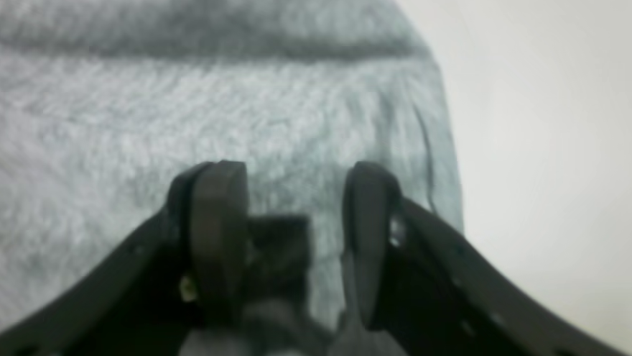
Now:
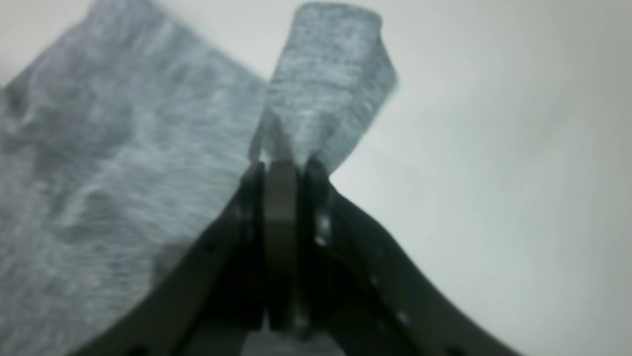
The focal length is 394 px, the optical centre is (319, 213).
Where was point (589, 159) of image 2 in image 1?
out of view
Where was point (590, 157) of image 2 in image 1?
out of view
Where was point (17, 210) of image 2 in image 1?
out of view
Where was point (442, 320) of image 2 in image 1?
on the gripper
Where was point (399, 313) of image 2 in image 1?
on the gripper
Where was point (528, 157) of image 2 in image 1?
out of view
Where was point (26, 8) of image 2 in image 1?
out of view
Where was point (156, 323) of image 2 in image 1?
on the gripper
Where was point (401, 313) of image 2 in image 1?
on the gripper
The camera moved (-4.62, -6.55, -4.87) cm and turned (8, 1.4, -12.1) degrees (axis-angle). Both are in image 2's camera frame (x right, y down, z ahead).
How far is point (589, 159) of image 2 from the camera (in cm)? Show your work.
Same point in image 1: out of view, so can't triangulate
Estimated depth ≈ 18.4 cm
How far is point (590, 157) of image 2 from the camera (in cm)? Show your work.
Same point in image 1: out of view, so can't triangulate
Estimated depth ≈ 18.4 cm
